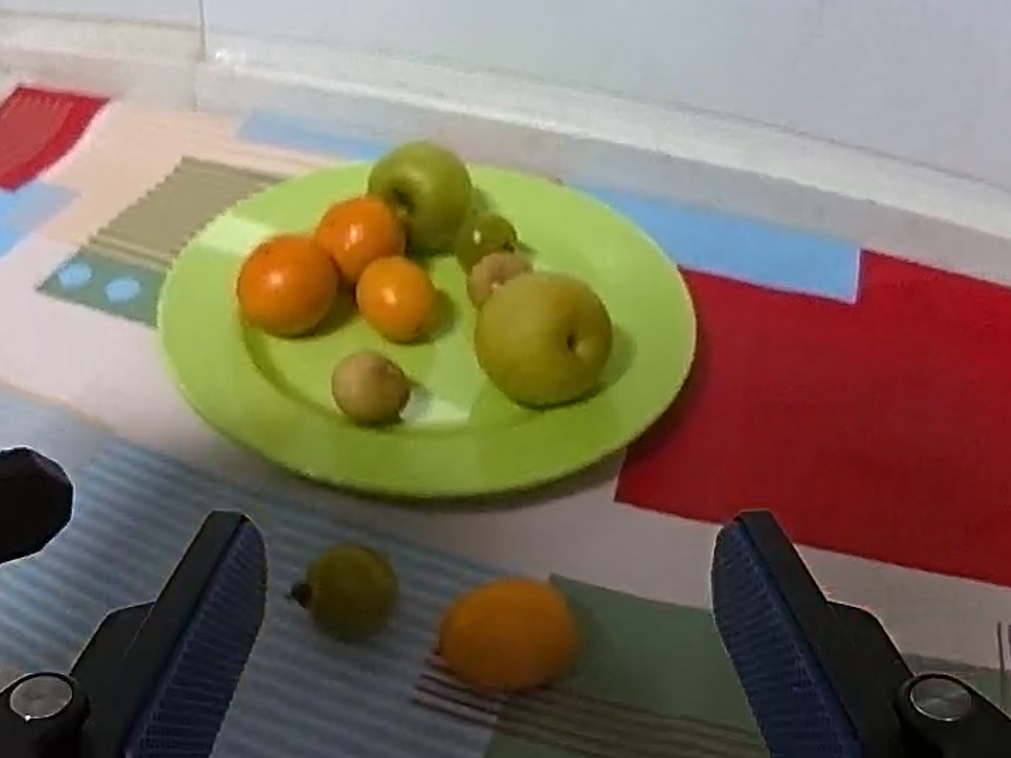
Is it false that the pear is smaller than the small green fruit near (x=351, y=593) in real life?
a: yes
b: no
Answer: a
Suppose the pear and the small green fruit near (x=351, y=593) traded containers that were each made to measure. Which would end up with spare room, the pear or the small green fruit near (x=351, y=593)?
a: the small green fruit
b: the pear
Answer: a
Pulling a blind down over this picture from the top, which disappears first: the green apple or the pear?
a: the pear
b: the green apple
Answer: b
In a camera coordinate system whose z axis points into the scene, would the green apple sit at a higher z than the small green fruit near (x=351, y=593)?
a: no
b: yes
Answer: b
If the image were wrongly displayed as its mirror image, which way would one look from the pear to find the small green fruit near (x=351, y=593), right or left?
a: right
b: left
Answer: a
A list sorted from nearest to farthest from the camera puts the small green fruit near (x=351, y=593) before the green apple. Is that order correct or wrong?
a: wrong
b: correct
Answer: b
